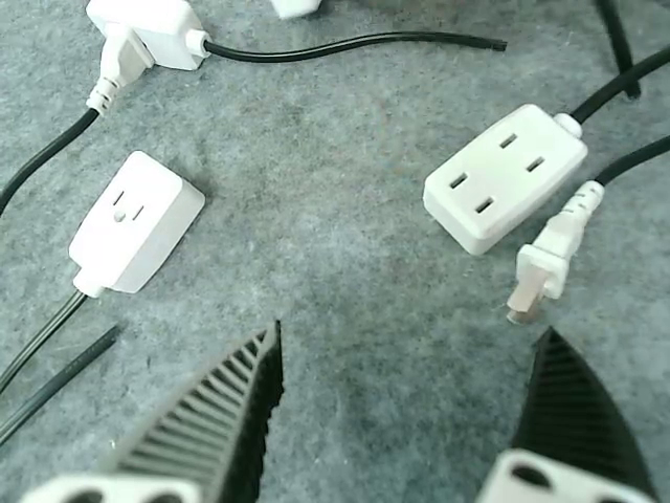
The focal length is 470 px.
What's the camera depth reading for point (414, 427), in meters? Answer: Estimated at 0.139 metres.
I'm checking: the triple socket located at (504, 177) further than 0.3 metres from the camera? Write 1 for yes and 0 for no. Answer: 0
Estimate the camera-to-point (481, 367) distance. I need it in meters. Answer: Close to 0.140 metres.
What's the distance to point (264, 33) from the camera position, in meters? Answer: It's about 0.193 metres away.
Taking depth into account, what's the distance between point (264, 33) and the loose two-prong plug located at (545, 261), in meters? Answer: roughly 0.141 metres
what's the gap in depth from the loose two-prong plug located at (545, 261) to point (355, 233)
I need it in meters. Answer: The gap is 0.028 metres.
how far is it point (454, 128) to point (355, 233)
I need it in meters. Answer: 0.050 metres or so.
